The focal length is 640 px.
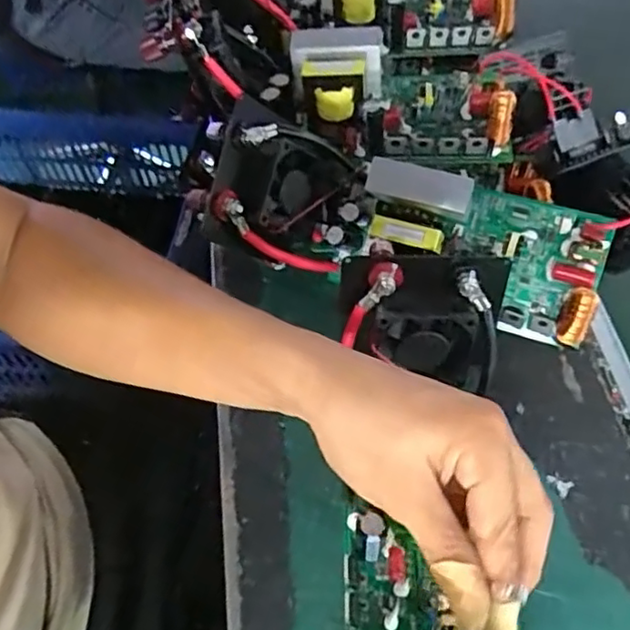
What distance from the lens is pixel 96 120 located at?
117.8 centimetres

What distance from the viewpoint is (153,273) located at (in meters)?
0.372

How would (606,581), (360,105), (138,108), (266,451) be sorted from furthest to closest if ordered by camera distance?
(138,108) → (360,105) → (266,451) → (606,581)

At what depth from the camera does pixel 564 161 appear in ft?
1.656

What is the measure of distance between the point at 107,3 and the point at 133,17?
0.153 feet

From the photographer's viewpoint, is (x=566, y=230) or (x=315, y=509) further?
(x=566, y=230)

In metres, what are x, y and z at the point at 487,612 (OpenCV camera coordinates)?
(0.070, 0.121, 0.259)

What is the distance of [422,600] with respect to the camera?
358 millimetres

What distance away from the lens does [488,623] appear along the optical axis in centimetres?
25.9

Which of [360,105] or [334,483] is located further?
[360,105]

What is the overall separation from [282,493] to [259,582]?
2.15 inches

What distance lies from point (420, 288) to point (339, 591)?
18.4 centimetres

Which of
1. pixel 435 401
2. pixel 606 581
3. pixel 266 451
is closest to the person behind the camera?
pixel 435 401

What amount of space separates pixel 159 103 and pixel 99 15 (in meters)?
0.169

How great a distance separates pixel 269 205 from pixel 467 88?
0.204m

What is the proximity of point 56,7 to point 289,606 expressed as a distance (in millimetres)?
1080

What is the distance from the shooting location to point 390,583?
365mm

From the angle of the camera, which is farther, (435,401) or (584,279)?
(584,279)

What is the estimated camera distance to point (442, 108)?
1.709ft

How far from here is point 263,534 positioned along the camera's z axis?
1.291 feet

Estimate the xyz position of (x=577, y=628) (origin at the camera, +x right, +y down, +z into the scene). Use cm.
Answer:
(14.6, 17.4, 35.4)

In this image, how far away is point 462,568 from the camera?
0.261 metres

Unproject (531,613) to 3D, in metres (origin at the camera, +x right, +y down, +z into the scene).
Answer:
(0.122, 0.168, 0.360)
